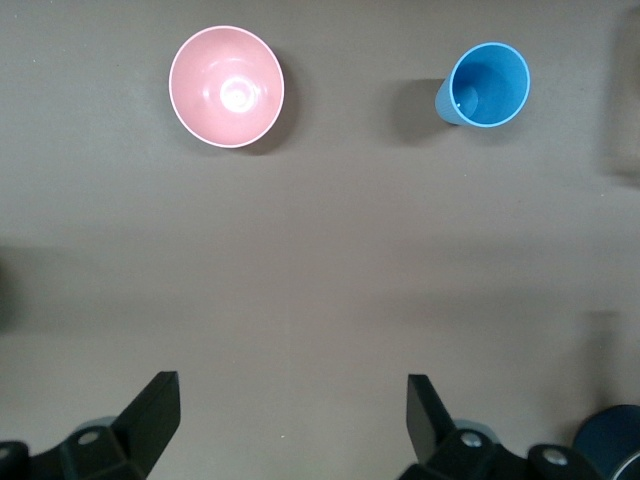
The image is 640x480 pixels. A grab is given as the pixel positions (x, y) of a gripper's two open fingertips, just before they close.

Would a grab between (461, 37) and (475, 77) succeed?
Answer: Yes

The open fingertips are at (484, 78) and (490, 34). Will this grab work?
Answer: Yes

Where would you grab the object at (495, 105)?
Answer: [[455, 53], [468, 135]]

